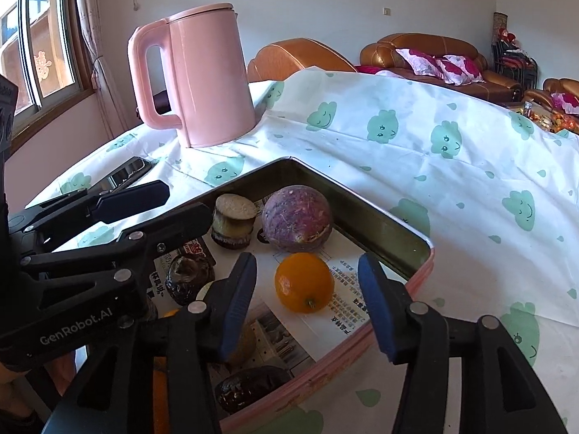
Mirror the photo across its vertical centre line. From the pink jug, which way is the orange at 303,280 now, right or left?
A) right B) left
B

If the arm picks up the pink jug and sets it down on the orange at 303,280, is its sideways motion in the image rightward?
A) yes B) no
A

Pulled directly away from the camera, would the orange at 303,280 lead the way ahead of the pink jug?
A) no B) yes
A

